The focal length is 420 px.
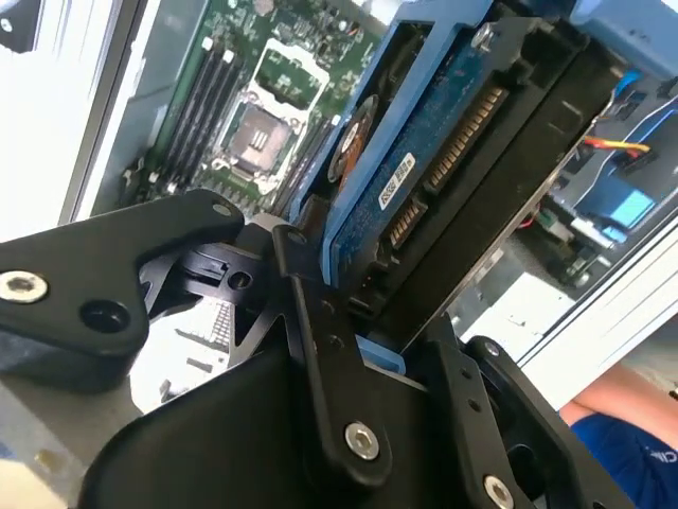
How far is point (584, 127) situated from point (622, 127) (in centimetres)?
30.0

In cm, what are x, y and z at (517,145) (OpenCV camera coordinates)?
(3.7, -2.2, 8.7)

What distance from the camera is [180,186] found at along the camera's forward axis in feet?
1.517

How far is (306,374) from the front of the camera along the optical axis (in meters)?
0.074

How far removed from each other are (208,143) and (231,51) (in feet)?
0.313

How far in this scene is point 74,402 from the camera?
0.062 metres

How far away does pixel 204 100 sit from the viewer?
1.383 ft

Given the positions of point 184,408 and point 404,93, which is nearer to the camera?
point 184,408

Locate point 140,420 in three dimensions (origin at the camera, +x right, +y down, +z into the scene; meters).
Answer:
(-0.029, 0.025, 0.061)

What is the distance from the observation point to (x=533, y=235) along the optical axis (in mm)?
434

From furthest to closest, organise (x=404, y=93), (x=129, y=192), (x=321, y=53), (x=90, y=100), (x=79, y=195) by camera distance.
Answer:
(x=129, y=192)
(x=321, y=53)
(x=79, y=195)
(x=90, y=100)
(x=404, y=93)

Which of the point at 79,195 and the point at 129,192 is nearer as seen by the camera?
the point at 79,195

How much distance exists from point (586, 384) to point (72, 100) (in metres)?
0.513

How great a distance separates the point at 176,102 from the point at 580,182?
1.251 ft

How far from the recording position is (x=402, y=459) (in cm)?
7.5

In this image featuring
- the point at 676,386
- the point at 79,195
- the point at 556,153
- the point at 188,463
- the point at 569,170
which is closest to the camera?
the point at 188,463

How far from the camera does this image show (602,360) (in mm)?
399

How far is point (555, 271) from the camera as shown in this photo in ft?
1.288

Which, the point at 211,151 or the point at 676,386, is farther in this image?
the point at 676,386

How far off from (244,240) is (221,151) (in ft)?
1.195

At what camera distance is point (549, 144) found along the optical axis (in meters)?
0.085

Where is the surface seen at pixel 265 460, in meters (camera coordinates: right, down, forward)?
(-0.011, 0.032, 0.063)

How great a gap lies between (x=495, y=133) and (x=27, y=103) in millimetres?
526
